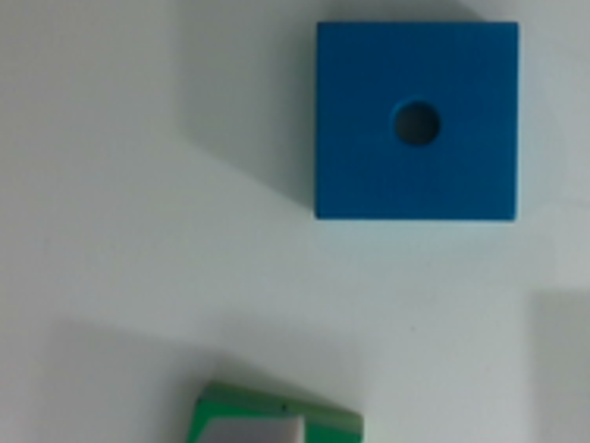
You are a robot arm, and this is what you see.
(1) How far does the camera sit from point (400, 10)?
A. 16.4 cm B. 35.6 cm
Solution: B.
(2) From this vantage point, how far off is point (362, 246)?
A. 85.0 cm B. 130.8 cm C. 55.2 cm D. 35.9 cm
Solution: D.
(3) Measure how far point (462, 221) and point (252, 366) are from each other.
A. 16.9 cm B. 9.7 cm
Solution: B.
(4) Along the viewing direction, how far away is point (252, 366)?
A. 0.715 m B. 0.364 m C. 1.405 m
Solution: B.
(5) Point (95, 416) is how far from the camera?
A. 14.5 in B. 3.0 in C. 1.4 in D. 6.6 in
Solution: A.
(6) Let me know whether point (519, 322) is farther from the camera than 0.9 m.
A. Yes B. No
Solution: B.
